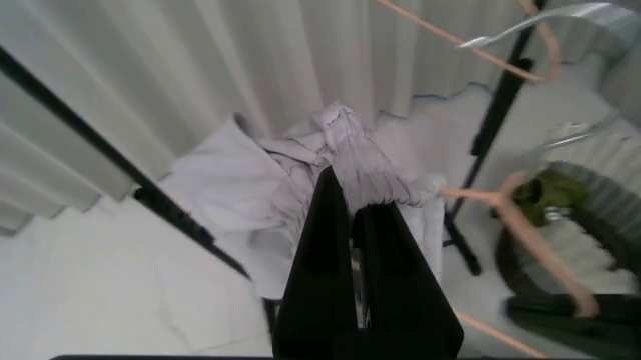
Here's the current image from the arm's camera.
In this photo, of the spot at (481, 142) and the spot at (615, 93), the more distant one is the spot at (615, 93).
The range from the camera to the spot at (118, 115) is 3.8 feet.
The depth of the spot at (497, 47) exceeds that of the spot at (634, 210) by 1.3 feet.
